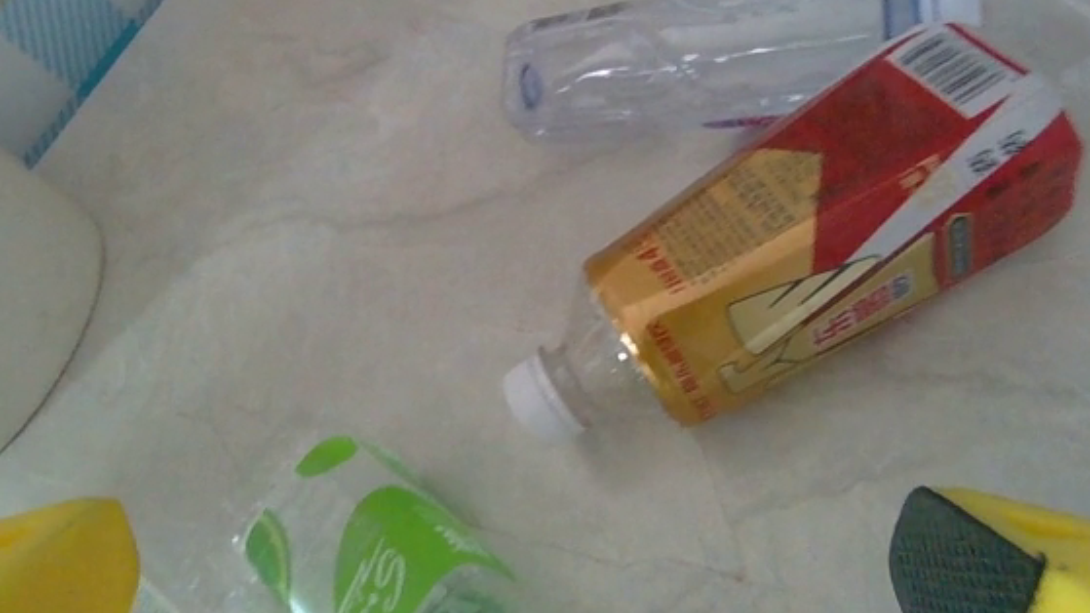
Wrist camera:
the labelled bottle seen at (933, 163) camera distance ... 20.9 centimeters
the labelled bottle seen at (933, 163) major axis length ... 18.1 centimeters
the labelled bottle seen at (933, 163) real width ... 6.7 centimeters
